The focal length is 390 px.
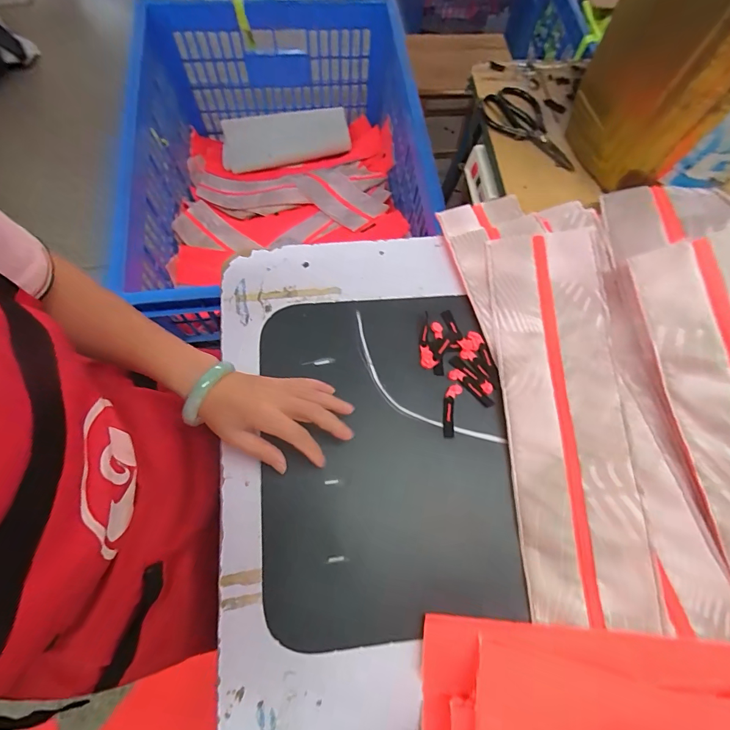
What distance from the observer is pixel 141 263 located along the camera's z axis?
0.774 m

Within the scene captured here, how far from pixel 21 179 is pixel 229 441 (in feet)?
4.585

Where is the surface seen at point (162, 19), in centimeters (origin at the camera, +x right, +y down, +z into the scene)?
(-47.6, -81.1, 92.2)

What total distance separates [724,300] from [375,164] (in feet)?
3.179

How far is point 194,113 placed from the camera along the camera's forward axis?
3.677 feet

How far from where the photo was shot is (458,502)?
0.434 metres

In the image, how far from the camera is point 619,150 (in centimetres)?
54.7

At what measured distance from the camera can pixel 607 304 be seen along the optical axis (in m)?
0.461

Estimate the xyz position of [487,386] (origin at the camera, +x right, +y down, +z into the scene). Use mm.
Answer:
(149, 26, 476)

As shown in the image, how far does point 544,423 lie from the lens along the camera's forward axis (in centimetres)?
44.6

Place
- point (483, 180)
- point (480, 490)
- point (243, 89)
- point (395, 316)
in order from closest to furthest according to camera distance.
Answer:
point (480, 490)
point (395, 316)
point (483, 180)
point (243, 89)

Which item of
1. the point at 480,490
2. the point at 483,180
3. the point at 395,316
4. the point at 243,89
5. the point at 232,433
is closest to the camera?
the point at 232,433

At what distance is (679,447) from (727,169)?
353mm

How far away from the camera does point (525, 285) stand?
19.46 inches

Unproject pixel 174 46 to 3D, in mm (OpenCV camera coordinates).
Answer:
(-473, -792, 977)

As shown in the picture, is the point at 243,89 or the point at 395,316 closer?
the point at 395,316

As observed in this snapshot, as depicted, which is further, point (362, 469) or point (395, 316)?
point (395, 316)

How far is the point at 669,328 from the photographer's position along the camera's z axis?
1.372ft

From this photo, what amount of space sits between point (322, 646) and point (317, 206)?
1017 millimetres

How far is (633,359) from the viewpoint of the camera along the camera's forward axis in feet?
1.490

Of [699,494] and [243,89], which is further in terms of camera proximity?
[243,89]

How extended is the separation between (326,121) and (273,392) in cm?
103.7

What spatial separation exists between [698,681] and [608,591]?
8.3cm
